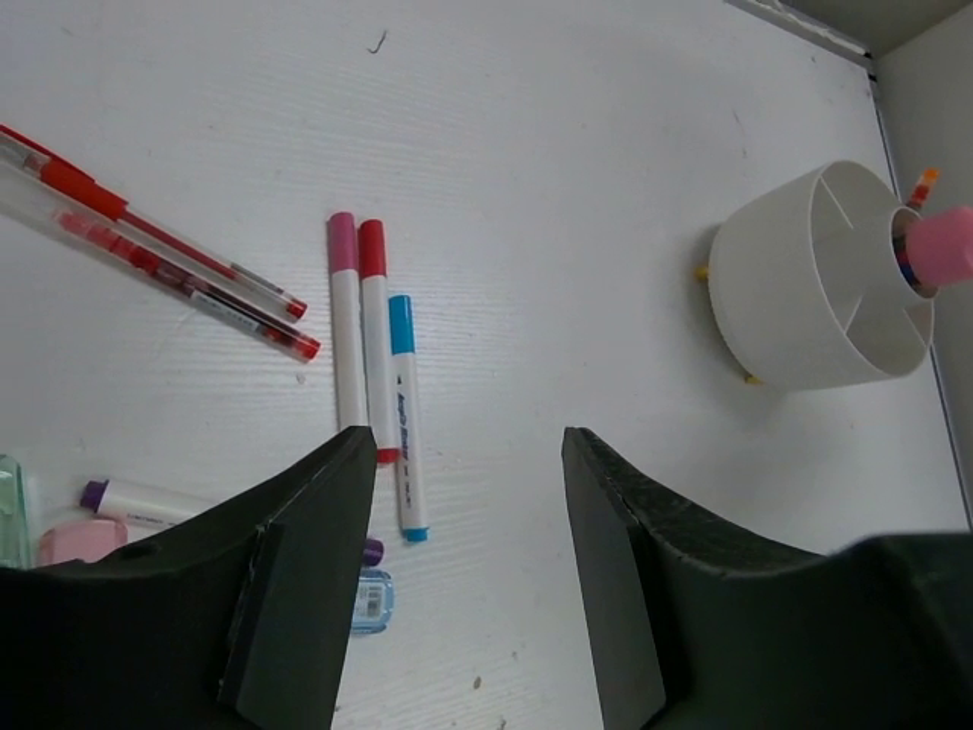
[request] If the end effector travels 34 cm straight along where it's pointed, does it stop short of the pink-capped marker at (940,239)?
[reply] No
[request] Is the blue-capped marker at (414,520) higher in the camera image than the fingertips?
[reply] No.
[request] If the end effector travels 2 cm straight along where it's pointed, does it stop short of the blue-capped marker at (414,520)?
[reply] Yes
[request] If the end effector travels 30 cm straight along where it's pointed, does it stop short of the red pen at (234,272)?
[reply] No
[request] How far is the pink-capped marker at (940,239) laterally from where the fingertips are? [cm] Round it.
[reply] My estimate is 27 cm right.
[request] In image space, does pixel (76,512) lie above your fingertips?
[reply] No.
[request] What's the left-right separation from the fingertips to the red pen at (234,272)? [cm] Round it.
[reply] Probably 11 cm left.
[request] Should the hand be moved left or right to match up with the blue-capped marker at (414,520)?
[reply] Left, I think.
